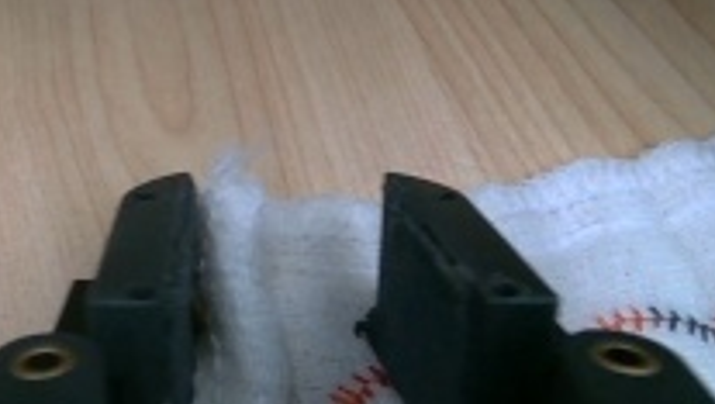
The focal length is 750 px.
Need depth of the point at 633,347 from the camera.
7.5 centimeters.
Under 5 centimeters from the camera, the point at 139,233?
No.
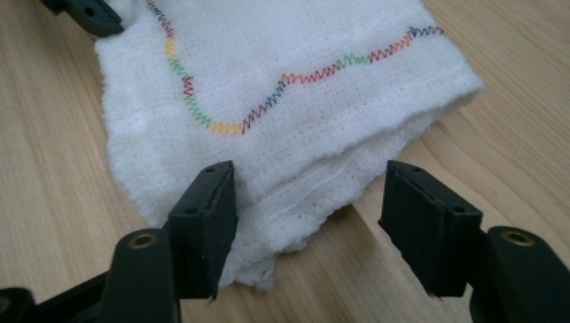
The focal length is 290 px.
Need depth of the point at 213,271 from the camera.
6.5 centimeters.
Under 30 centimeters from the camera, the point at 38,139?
Yes.
